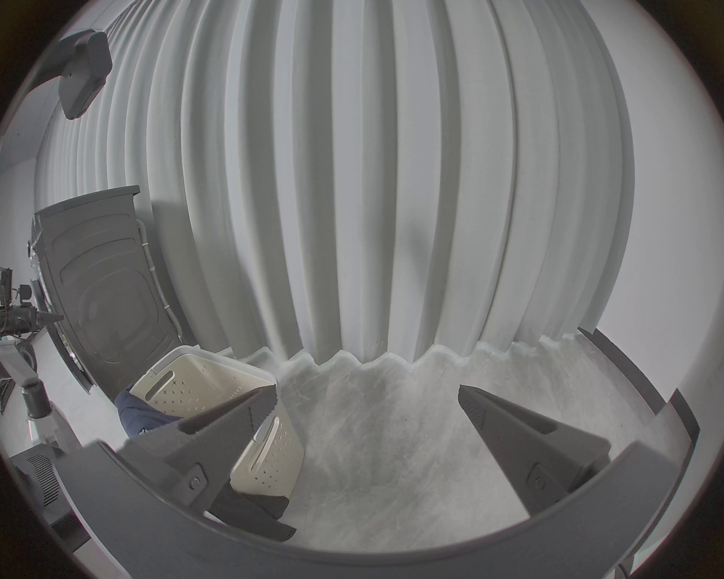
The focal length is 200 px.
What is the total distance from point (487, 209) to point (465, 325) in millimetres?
461

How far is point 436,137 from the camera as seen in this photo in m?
0.445

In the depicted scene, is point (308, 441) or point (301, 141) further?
point (308, 441)

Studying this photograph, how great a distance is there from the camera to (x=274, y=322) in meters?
0.725

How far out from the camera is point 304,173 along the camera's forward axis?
502mm

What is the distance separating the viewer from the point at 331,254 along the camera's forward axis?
0.664m

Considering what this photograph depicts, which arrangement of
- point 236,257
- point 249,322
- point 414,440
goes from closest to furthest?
point 414,440, point 236,257, point 249,322

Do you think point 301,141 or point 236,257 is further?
point 236,257

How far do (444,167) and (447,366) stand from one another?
773 millimetres

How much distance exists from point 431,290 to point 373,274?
216 millimetres

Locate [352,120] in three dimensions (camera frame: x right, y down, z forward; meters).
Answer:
(-0.030, -0.483, 0.454)

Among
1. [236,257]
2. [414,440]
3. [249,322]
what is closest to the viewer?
[414,440]

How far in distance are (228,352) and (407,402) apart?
2.897 ft

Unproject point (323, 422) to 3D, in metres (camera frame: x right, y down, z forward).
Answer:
(-0.134, 0.457, 0.587)

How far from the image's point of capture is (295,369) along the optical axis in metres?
0.807

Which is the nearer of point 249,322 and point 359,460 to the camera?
point 359,460

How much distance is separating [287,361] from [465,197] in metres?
0.974

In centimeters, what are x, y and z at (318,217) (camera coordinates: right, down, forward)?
(-13.8, -22.3, 58.2)

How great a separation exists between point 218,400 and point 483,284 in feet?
3.282

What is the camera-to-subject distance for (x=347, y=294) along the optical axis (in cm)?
72.1

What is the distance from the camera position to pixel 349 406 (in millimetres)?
649

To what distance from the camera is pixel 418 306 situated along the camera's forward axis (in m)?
0.689

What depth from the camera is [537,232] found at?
563mm
